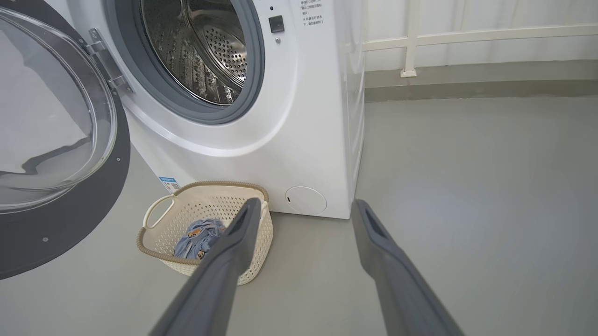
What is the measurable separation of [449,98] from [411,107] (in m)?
0.168

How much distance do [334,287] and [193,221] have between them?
412 mm

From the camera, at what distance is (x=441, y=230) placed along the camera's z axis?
1.679ft

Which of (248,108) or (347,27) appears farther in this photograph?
(248,108)

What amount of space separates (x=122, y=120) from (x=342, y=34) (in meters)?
0.475

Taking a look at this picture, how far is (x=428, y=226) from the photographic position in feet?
1.725

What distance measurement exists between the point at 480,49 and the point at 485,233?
0.911 meters

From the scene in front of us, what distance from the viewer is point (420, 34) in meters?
0.956

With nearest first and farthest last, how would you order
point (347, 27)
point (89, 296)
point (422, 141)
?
point (347, 27) < point (89, 296) < point (422, 141)

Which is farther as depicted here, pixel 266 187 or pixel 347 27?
pixel 266 187

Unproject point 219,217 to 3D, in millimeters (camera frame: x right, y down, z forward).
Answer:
(-220, 145, 663)

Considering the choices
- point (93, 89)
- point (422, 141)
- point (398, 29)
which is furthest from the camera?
point (398, 29)

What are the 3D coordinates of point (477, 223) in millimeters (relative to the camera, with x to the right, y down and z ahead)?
(402, 127, 505)

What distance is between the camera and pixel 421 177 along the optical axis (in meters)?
0.654

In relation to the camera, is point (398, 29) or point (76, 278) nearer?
point (76, 278)

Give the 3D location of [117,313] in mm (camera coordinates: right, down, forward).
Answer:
(-407, 335, 509)

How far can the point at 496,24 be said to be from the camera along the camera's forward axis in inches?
33.50

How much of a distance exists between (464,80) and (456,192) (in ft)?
2.031

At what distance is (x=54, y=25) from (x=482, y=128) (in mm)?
1137

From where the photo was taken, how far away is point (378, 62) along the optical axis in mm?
1096

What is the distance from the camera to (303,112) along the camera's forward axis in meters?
0.402

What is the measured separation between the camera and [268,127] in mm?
467

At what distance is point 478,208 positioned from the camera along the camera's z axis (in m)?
0.535
